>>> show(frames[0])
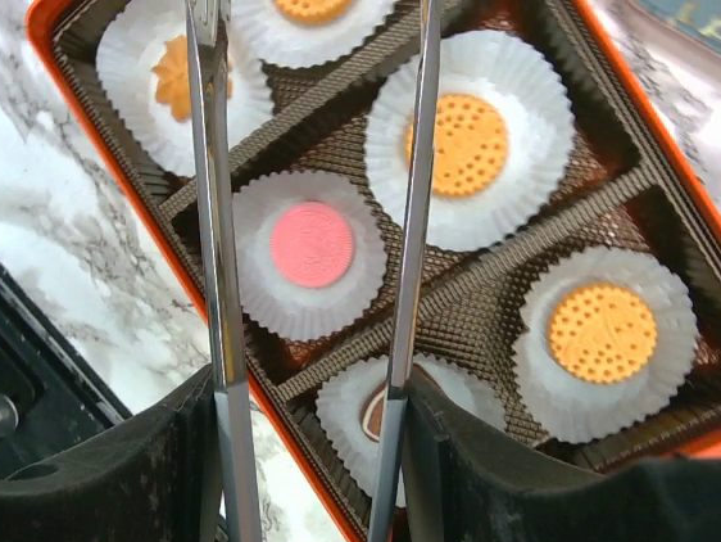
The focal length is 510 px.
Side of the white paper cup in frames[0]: right.
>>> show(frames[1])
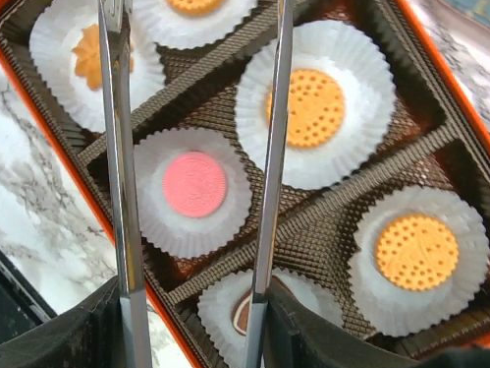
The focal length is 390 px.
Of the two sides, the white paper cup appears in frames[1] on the right.
